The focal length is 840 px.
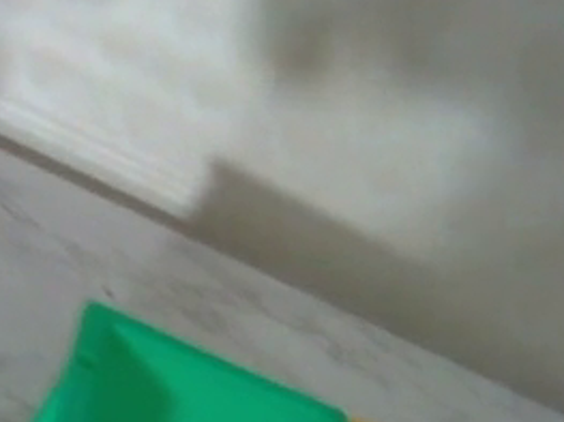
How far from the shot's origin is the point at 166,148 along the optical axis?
0.543 meters

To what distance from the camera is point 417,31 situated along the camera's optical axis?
511 mm

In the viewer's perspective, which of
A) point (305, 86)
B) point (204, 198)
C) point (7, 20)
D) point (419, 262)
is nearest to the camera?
point (7, 20)

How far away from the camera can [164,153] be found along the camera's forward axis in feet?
1.784

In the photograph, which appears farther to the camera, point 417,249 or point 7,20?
point 417,249

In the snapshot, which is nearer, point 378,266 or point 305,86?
point 305,86

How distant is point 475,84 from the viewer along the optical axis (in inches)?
20.88

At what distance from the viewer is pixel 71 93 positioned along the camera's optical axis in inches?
20.43

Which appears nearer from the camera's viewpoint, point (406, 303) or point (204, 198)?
point (204, 198)

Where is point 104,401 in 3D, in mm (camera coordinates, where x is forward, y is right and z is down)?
(330, -72, 77)

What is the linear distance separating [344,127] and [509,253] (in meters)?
0.153

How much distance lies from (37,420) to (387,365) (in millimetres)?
300

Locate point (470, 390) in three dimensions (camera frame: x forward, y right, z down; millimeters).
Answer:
(598, 130, 126)

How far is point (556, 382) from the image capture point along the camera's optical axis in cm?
66.7

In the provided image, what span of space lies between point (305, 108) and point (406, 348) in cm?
18.4

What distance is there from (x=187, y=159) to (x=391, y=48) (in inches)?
5.54

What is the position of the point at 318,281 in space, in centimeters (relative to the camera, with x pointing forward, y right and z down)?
(60.4, 2.5, 5.1)

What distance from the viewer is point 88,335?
0.989 feet

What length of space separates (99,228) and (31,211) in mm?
44

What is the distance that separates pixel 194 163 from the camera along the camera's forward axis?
550 millimetres

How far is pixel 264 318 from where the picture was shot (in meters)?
0.525

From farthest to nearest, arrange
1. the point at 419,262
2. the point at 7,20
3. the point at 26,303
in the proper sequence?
the point at 419,262, the point at 7,20, the point at 26,303

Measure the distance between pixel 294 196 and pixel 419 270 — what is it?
0.355 ft
